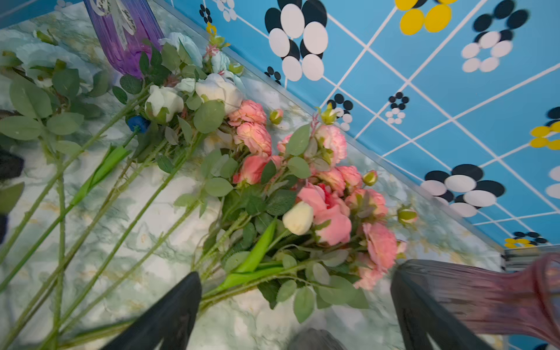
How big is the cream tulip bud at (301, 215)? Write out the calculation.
True span ≈ 4.4 cm
Opposite edges: (288, 229), (311, 207)
Span in pixels = √((311 - 288)² + (229 - 207)²) = 32 px
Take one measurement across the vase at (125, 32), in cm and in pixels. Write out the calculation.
True span ≈ 9.5 cm
Opposite edges: (100, 43), (156, 21)
Span in pixels = √((156 - 100)² + (43 - 21)²) = 60 px
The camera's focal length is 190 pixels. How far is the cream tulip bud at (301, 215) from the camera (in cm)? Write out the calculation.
Depth = focal length · true span / span in pixels = 190 · 4.4 / 32 = 26.1 cm
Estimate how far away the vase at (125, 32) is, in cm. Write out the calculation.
Depth = focal length · true span / span in pixels = 190 · 9.5 / 60 = 30.1 cm
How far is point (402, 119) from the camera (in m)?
0.43
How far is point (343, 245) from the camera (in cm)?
30.5
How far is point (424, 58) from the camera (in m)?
0.34
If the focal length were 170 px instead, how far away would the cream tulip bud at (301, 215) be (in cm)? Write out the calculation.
Depth = focal length · true span / span in pixels = 170 · 4.4 / 32 = 23.4 cm
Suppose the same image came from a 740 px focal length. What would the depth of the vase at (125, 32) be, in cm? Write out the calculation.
Depth = focal length · true span / span in pixels = 740 · 9.5 / 60 = 117.2 cm
